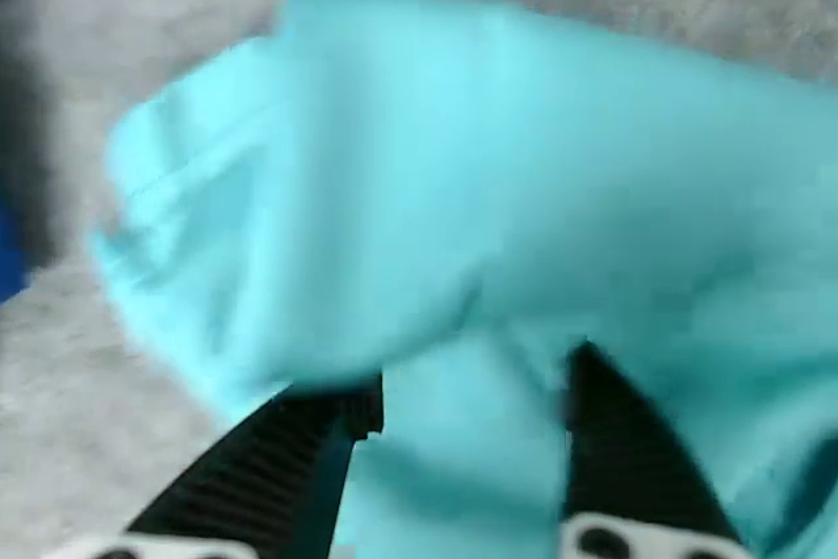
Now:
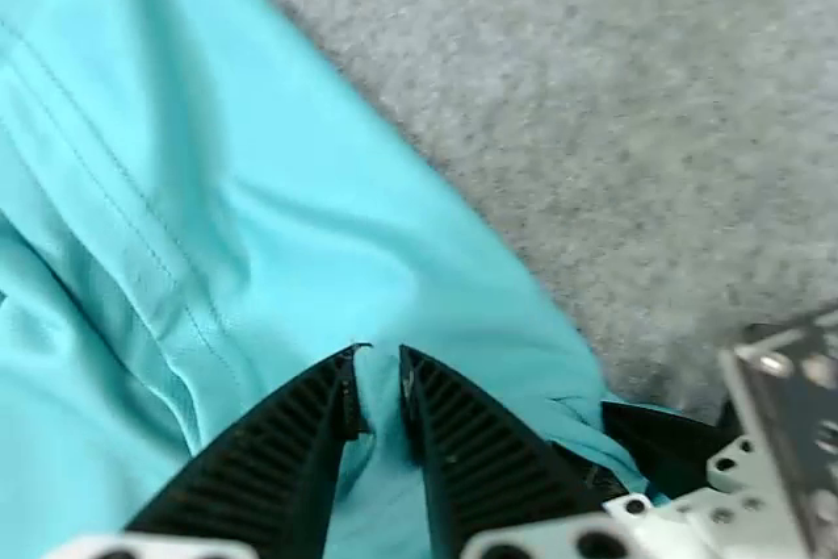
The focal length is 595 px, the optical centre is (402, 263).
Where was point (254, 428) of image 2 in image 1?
on the gripper
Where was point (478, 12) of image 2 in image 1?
out of view
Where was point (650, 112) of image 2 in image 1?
out of view
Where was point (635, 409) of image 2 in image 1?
out of view
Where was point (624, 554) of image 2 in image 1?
on the gripper
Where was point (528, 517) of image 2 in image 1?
on the gripper
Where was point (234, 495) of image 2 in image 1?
on the gripper
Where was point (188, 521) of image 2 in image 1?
on the gripper
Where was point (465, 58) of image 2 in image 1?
out of view
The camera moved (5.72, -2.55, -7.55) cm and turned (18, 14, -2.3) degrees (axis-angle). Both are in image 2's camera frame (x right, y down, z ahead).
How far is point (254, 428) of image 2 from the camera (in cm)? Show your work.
In image 1: it moves with the camera, so can't triangulate
Depth by eye ≈ 10.2 cm
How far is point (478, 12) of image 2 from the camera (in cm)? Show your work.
In image 1: out of view, so can't triangulate
Depth by eye ≈ 19.2 cm
